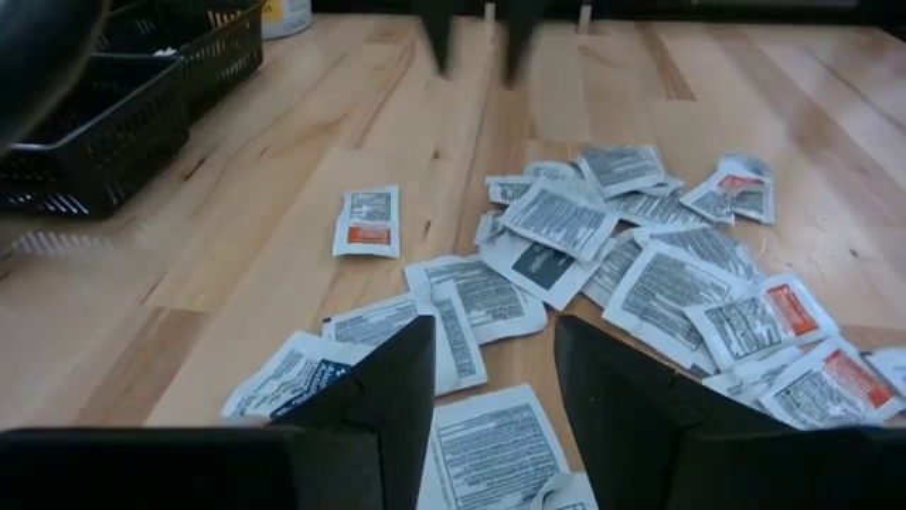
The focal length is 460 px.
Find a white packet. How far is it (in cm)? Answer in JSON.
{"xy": [365, 235], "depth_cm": 23.6}
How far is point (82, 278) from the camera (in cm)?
22.0
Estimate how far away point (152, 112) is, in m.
0.265
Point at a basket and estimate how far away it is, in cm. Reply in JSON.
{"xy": [111, 135], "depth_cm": 23.7}
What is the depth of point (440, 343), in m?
0.182
